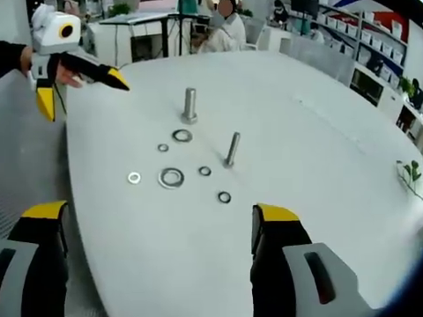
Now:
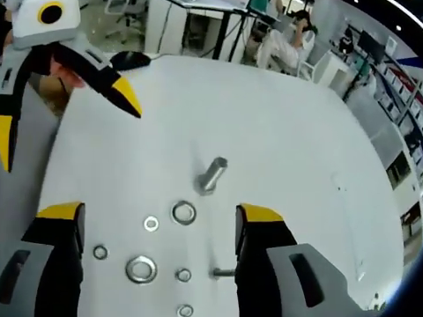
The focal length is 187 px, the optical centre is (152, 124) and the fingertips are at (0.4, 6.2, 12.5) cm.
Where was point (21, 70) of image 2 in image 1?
[48, 67]
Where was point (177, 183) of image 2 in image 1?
[169, 122]
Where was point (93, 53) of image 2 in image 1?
[91, 57]
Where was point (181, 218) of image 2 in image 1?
[182, 138]
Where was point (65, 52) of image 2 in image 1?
[71, 58]
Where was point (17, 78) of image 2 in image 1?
[47, 71]
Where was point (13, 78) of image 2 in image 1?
[45, 71]
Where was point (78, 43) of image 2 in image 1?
[80, 51]
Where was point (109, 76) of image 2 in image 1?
[104, 69]
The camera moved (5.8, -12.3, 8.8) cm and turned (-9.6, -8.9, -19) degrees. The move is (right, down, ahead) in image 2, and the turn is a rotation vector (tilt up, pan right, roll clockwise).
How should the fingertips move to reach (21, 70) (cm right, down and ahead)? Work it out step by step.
Same point in image 1: (48, 67)
Lens distortion: too large to triangulate
Depth by eye ≈ 15.0 cm
Right of the camera ≈ -13.2 cm
Down from the camera ≈ -5.4 cm
From the fingertips = (right, down, depth) − fingertips = (-13.2, -5.4, 15.0) − (0.4, 6.2, 12.5) = (-13.6, -11.6, 2.5) cm
Would closing now pinch that exact spot? no
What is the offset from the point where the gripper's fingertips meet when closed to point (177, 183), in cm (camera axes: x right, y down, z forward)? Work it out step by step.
Same point in image 1: (169, 122)
Lens distortion: small
Without the rotation = (169, 122) rotated by (9.6, 8.9, 19) degrees = (204, 101)
Disparity in y = 101 − 183 = -82 px
Pixels from centre = 101 − 124 = -23 px
Depth = (focal length × move down − pixels from centre × move ahead) / disparity = (187 × (-12.3) − (-23) × 8.8) / (-82) = (-2300.1 − (-202.4)) / (-82) = -2097.7 / (-82) = 25.6 cm
Right of the camera ≈ 3.6 cm
Down from the camera ≈ 8.4 cm
From the fingertips = (right, down, depth) − fingertips = (3.6, 8.4, 25.6) − (0.4, 6.2, 12.5) = (3.2, 2.2, 13.1) cm
Would closing now pinch that exact spot? no
